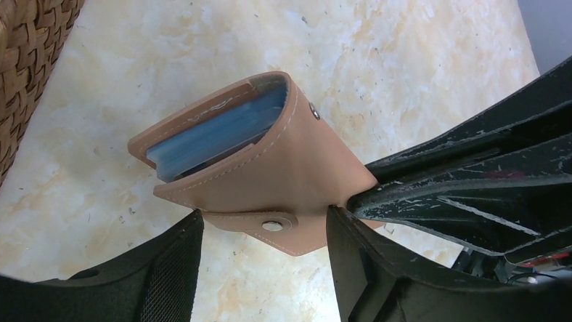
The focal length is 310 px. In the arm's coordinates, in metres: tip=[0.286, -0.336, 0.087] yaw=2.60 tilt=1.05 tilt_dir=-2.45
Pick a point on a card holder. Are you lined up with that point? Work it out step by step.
Card holder: pixel (263, 188)
Spot straight below the gripper: (269, 215)
Error right in the picture ≈ -0.015 m
Error up in the picture ≈ 0.011 m
Picture right, in the arm's axes = (cos(yaw), sin(yaw)) = (cos(2.60), sin(2.60)) = (-0.857, 0.516)
Picture up, in the arm's axes = (-sin(yaw), cos(yaw)) = (-0.516, -0.857)
Move = error right · picture right + error up · picture up = -0.015 · (-0.857, 0.516) + 0.011 · (-0.516, -0.857) = (0.007, -0.017) m
Goal = tip + move = (0.286, -0.336) + (0.007, -0.017) = (0.293, -0.353) m
Length of the move = √(0.007² + (-0.017)²) = 0.018 m
Lined up (within 0.02 m)? 0.018 < 0.02, so yes
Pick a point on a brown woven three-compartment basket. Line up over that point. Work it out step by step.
Brown woven three-compartment basket: pixel (25, 32)
Spot straight below the gripper: (269, 215)
Error right in the picture ≈ -0.097 m
Error up in the picture ≈ 0.065 m
Picture right, in the arm's axes = (cos(yaw), sin(yaw)) = (cos(2.60), sin(2.60)) = (-0.857, 0.516)
Picture up, in the arm's axes = (-sin(yaw), cos(yaw)) = (-0.516, -0.857)
Move = error right · picture right + error up · picture up = -0.097 · (-0.857, 0.516) + 0.065 · (-0.516, -0.857) = (0.050, -0.106) m
Goal = tip + move = (0.286, -0.336) + (0.050, -0.106) = (0.336, -0.442) m
Length of the move = √(0.050² + (-0.106)²) = 0.117 m
Lined up before the move (within 0.02 m)? 0.117 ≥ 0.02, so no
